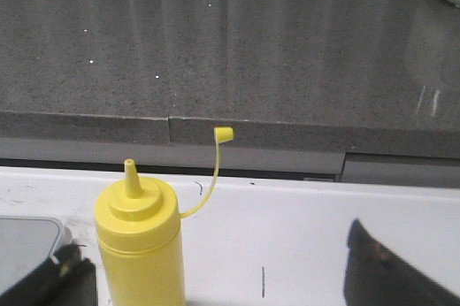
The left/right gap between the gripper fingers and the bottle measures 5.2 cm left.
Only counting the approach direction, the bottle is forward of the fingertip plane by 15.9 cm.
